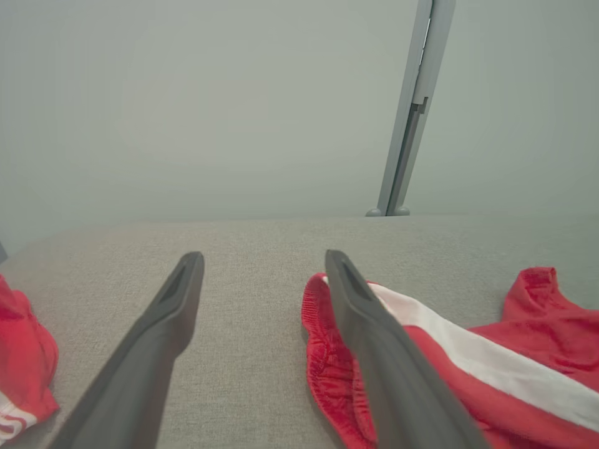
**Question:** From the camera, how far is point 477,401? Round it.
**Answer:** Maybe 18 cm.

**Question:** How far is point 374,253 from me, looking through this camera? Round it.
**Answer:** It's about 38 cm away.

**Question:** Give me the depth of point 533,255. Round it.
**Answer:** Maybe 40 cm.

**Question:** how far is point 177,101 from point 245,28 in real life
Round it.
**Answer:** My estimate is 19 cm.

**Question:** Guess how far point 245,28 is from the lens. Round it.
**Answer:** Looks like 57 cm.

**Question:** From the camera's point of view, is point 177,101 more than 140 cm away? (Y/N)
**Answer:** N

